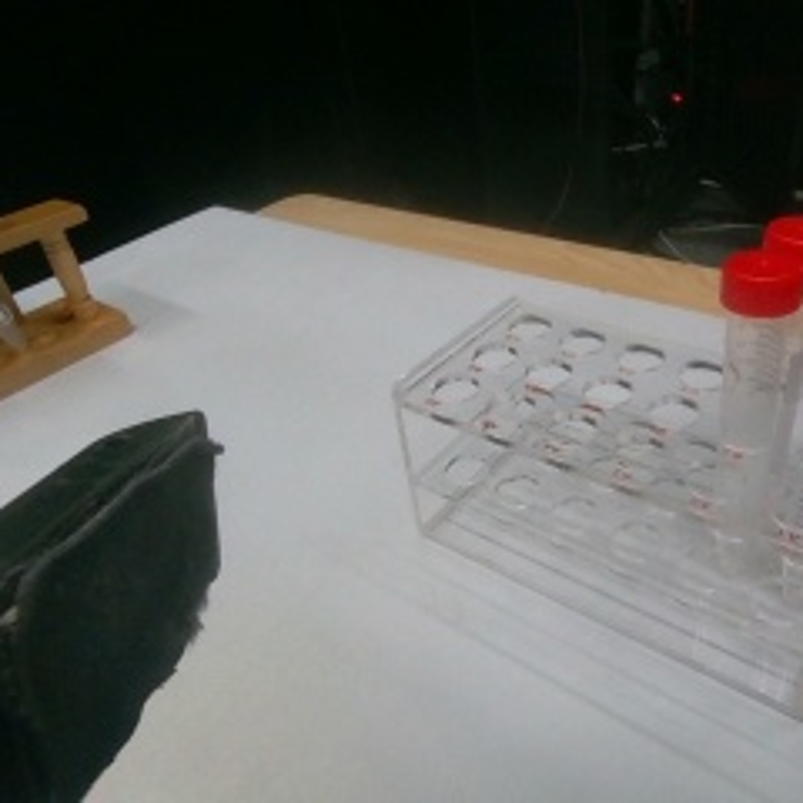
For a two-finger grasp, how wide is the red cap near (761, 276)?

1.9 centimeters

